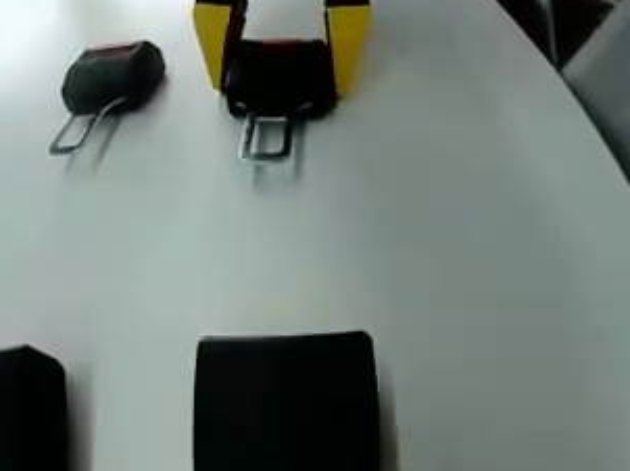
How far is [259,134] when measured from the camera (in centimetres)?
20.7

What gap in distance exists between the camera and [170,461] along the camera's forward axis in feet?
0.404

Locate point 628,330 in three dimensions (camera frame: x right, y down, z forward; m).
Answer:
(0.136, 0.036, 0.153)

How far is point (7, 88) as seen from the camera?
0.251 metres

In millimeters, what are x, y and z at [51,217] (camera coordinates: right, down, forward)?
(-122, -11, 180)

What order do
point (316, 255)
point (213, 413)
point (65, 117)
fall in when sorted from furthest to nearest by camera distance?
point (65, 117), point (316, 255), point (213, 413)

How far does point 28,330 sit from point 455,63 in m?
0.270

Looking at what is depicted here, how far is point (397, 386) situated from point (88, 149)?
0.612ft

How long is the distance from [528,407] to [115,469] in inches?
5.69

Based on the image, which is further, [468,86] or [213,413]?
[468,86]

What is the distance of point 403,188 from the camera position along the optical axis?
19.0 cm

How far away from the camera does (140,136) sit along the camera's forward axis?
8.25 inches

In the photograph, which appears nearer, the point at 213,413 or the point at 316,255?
the point at 213,413

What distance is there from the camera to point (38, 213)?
182mm

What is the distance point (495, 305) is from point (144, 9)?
0.323m

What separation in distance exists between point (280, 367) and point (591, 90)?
265mm

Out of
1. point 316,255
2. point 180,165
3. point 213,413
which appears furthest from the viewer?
point 180,165

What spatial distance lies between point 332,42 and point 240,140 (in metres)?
0.066

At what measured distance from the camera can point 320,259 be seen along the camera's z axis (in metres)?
0.168

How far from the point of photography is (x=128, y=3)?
31.4cm

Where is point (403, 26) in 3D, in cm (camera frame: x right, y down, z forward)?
(6.3, -14.6, 27.8)

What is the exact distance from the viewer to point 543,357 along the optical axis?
14.6 cm

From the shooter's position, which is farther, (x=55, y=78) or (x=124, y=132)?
(x=55, y=78)
